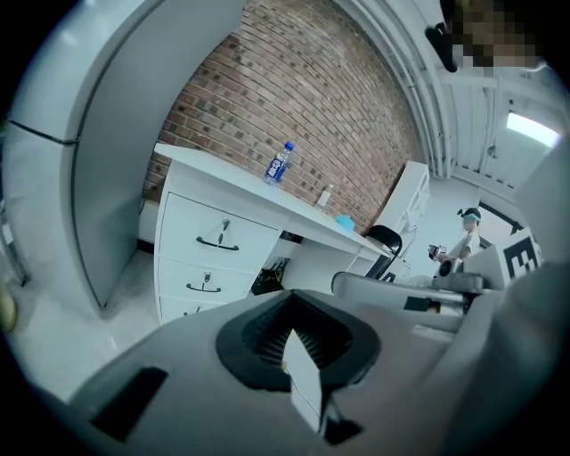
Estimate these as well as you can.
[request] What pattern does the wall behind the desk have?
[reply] Rows of bricks
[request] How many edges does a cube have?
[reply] Twelve
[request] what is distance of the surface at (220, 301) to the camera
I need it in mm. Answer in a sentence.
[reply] I'd say 409 mm.
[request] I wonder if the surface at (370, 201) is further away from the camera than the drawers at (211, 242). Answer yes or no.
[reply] Yes.
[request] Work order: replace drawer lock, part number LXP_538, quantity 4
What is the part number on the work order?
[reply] LXP_538
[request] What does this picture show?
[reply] It is a fisheye view of a room with a white desk with drawers against a wall, a few items on top, a person in the background, and part of a gripper in front.
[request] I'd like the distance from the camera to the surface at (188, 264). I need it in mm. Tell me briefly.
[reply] 306 mm, roughly.
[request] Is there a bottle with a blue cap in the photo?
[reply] Yes, a bottle with a blue cap is in the photo.
